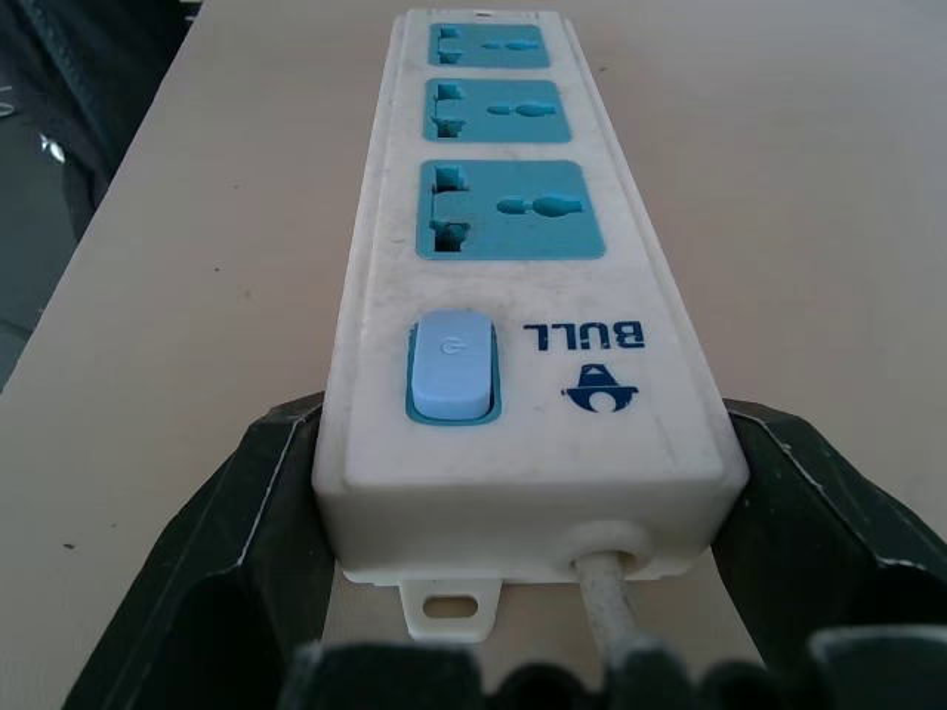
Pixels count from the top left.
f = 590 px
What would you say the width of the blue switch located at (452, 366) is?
11 millimetres.
